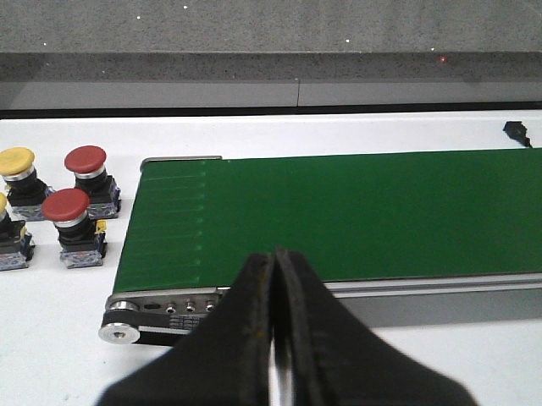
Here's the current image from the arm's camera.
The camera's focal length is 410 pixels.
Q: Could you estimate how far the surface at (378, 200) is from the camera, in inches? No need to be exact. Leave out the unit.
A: 15
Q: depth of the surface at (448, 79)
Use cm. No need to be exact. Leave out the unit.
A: 57
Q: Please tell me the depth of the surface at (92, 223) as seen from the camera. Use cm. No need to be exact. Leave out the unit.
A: 38
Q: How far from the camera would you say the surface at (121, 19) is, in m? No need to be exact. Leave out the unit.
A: 0.59
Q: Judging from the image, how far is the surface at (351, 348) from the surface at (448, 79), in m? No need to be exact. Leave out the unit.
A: 0.58
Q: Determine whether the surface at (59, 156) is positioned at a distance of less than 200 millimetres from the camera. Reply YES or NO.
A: NO
